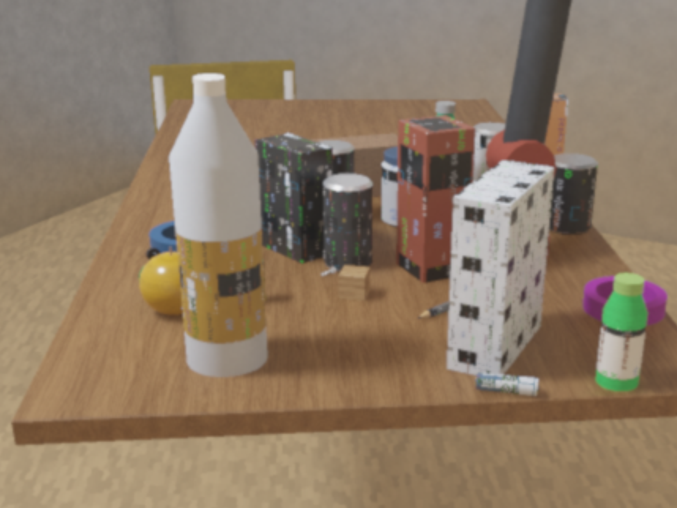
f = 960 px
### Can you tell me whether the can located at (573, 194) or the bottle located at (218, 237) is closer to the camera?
the bottle

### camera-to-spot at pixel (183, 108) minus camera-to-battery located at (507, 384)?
1.25 meters

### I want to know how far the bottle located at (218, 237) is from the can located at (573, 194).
0.65 meters

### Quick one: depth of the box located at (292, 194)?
1.33 meters

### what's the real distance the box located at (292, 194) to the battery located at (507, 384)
0.46 meters

